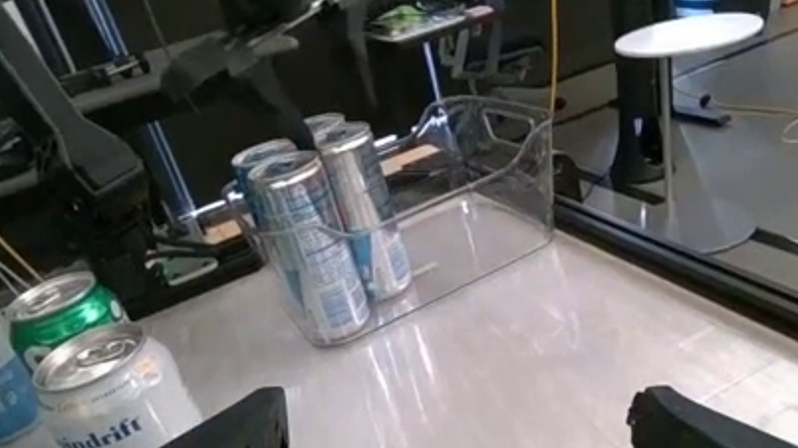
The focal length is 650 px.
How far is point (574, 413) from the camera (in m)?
0.38
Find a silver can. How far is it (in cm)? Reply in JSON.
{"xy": [118, 407], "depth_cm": 29.2}
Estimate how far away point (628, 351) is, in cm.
41.1
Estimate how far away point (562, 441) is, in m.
0.36
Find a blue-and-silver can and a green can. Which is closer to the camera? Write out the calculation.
Blue-and-silver can: at (310, 252), depth ≈ 45.8 cm
Green can: at (68, 304), depth ≈ 37.5 cm
Comparison: 37.5 < 45.8
Answer: green can
